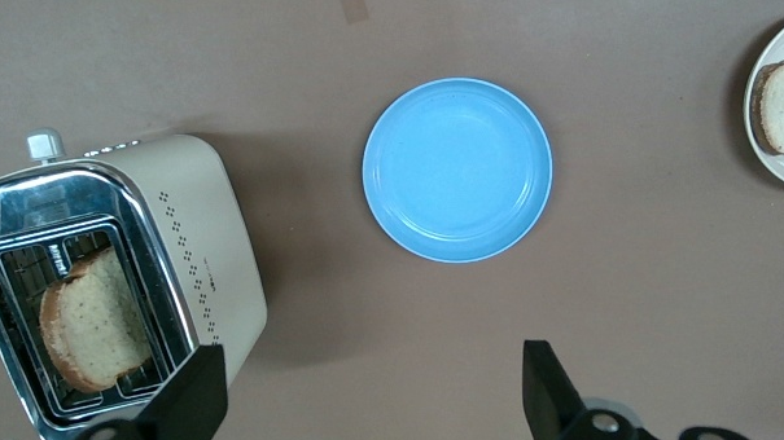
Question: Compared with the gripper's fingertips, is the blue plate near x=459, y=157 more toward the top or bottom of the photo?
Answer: Top.

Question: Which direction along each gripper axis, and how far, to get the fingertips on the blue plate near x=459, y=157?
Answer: 6.3cm right; 3.6cm up; 38.2cm forward.

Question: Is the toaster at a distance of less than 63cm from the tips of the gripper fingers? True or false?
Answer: True.

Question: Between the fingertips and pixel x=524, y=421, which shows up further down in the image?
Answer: Pixel x=524, y=421.

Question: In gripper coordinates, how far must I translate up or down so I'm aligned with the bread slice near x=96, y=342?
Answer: 8.9cm down.

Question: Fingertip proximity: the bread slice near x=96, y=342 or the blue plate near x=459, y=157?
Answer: The bread slice.

